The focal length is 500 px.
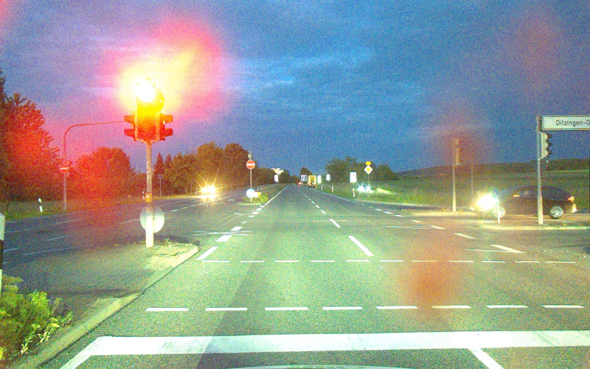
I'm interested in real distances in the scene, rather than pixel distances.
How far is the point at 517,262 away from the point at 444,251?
5.70ft

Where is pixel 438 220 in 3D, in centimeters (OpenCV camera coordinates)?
(597, 160, 2128)

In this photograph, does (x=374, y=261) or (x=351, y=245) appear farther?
(x=351, y=245)

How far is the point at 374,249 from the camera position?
1165 cm

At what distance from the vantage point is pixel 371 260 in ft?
32.6

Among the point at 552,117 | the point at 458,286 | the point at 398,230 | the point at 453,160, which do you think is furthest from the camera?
the point at 453,160

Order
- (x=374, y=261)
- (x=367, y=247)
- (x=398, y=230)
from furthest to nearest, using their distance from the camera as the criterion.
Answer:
(x=398, y=230) > (x=367, y=247) > (x=374, y=261)

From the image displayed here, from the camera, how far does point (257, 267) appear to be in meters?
9.15

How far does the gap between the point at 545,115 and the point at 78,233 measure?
54.7 feet

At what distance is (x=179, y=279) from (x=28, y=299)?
3.64 metres

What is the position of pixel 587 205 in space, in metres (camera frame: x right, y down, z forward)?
(17.38, 1.41, 30.04)

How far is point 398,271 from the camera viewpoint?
874cm

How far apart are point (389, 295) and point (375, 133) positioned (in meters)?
39.7

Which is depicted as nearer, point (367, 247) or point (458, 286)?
point (458, 286)

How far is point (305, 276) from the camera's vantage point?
26.6ft

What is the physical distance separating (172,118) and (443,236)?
8.67 metres

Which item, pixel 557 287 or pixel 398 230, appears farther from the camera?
pixel 398 230

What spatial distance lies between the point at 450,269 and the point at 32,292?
22.3 feet

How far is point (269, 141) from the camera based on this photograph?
116 ft

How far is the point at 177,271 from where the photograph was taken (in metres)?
8.56

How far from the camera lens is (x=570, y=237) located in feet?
48.2

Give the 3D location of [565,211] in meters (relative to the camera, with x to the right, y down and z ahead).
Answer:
(12.15, 1.30, 22.71)

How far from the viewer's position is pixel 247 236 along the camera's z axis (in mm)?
14523
